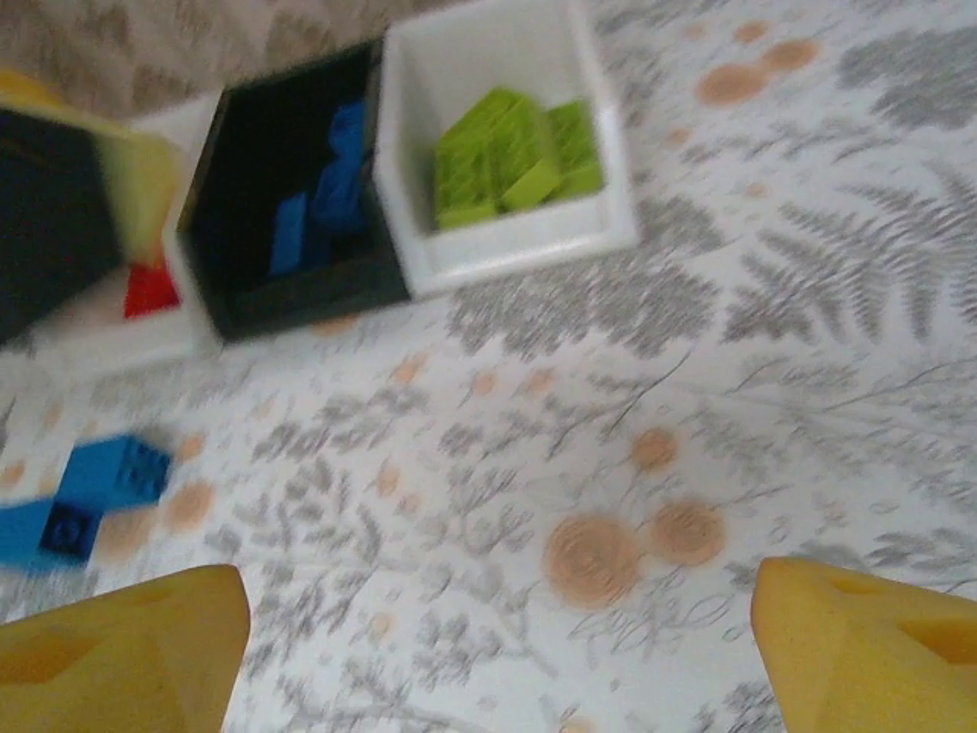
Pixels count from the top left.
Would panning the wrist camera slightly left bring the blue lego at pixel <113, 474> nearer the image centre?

yes

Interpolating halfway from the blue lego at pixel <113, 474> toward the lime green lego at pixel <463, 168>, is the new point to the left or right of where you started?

right

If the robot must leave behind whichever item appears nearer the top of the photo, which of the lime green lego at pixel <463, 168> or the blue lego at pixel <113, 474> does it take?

the blue lego

